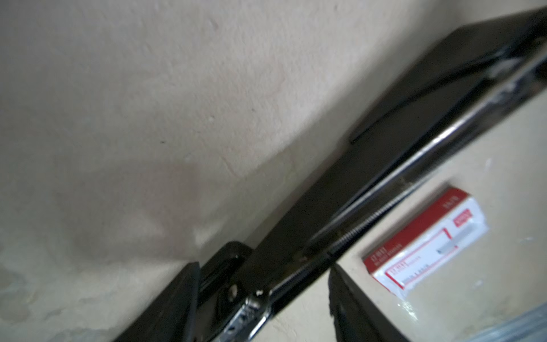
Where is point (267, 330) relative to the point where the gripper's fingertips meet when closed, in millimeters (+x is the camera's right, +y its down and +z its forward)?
(4, 64, 48)

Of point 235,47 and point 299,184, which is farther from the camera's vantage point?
point 299,184

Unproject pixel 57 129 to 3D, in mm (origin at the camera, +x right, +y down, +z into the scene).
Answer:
(-73, -12, 68)

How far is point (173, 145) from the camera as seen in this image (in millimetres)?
78

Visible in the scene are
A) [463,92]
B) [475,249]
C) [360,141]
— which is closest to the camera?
[463,92]

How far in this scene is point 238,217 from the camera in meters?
0.097

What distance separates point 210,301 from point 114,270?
51 millimetres

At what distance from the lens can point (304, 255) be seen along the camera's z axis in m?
0.080

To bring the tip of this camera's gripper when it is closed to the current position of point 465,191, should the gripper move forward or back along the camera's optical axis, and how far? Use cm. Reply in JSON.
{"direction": "forward", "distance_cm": 2.4}

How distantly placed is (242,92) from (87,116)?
56mm

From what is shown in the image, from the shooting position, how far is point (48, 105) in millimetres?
65

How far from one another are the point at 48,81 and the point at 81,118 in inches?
0.51

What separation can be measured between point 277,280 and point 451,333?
255 millimetres

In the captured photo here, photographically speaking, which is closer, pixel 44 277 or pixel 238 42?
pixel 238 42

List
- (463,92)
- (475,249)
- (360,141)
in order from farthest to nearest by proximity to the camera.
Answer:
(475,249) > (360,141) > (463,92)

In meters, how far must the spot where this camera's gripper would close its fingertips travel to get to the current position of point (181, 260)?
0.043

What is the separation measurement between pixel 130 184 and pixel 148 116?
0.096 ft

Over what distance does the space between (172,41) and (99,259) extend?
3.96 inches

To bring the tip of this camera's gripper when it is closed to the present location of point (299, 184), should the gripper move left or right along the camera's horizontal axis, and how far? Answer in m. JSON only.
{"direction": "right", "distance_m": 0.019}

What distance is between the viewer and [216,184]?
88 millimetres

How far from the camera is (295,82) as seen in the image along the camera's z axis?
0.075 metres

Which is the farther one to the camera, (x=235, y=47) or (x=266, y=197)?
(x=266, y=197)

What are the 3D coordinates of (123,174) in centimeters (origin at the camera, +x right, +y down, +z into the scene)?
(-5.7, 0.4, 7.9)

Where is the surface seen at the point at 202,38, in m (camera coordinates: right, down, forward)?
(-0.020, -0.040, 0.065)

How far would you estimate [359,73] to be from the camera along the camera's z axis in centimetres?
7.8

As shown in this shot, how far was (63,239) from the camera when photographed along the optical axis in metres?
0.086

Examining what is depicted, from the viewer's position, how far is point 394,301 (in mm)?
157
